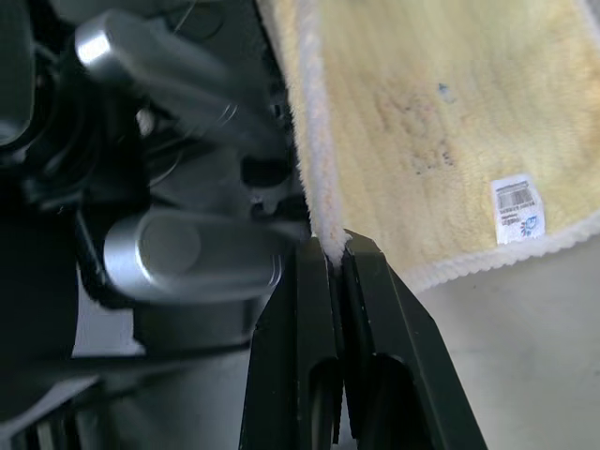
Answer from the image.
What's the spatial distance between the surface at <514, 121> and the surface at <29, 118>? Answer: Around 28.5 centimeters, point to point.
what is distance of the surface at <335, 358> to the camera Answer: Looks like 5.9 centimeters.
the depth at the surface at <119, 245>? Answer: It's roughly 30.8 centimeters from the lens.
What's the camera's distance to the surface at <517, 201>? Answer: It's about 14.5 centimeters away.
